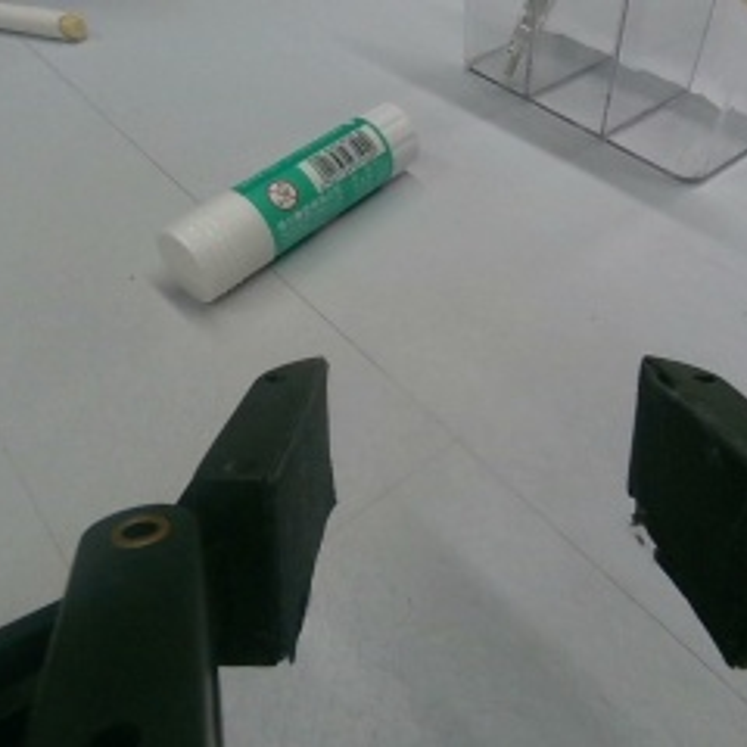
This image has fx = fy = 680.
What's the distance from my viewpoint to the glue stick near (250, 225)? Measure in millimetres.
204 mm

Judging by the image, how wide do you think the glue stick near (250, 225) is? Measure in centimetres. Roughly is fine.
2 cm

